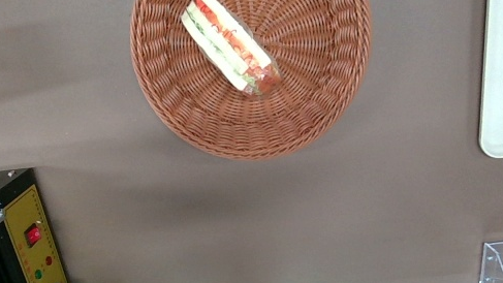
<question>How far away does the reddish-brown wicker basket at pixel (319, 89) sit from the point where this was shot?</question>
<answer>544 mm</answer>
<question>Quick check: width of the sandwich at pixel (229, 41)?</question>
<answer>51 mm</answer>
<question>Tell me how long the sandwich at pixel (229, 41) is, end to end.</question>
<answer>151 mm</answer>
